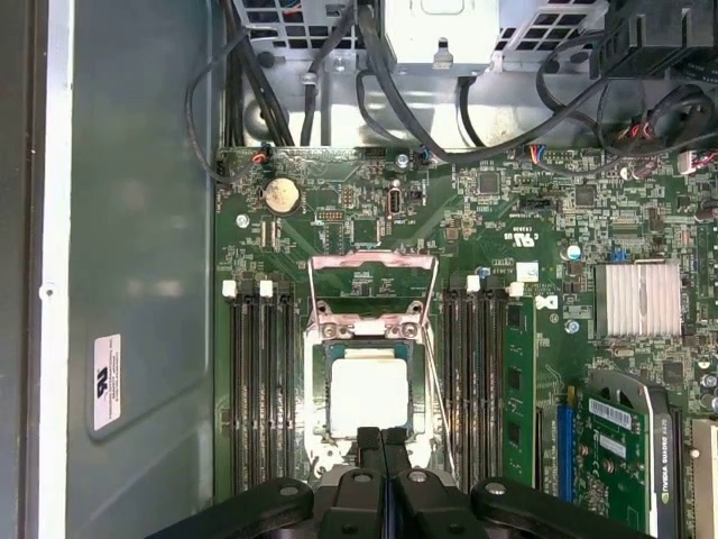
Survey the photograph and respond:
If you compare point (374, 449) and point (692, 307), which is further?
point (692, 307)

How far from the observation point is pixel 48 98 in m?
0.12

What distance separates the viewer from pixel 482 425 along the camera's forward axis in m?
0.26

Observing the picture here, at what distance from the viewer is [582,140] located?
0.917ft

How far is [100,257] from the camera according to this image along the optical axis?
144mm

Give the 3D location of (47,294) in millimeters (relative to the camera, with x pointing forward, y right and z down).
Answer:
(113, -79, 5)

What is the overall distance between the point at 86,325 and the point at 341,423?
0.503 feet

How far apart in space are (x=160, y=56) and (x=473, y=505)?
0.21 meters

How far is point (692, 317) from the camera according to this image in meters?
0.27

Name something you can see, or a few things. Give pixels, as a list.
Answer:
- cpu cover [373, 262]

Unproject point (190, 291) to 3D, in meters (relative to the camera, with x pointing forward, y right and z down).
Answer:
(0.231, -0.086, 0.009)

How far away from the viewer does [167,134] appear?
0.658ft

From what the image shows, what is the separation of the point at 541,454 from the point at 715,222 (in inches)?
6.90

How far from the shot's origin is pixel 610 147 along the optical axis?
25.5 cm

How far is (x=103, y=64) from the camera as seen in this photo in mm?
142

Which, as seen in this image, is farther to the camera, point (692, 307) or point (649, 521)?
point (692, 307)

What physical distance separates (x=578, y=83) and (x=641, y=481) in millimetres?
232

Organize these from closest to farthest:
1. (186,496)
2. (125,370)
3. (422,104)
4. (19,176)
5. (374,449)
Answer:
1. (19,176)
2. (374,449)
3. (125,370)
4. (186,496)
5. (422,104)
